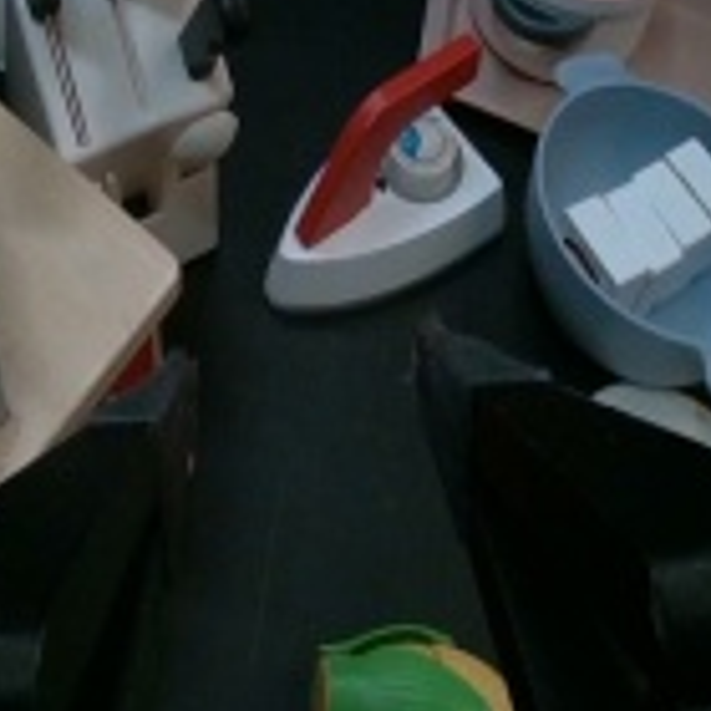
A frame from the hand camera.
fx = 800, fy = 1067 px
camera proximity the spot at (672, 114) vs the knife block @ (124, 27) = the knife block @ (124, 27)
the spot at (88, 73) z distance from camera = 32.7 cm
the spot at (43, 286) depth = 29.1 cm
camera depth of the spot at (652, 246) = 40.2 cm
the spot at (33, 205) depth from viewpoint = 30.5 cm
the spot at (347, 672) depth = 30.4 cm
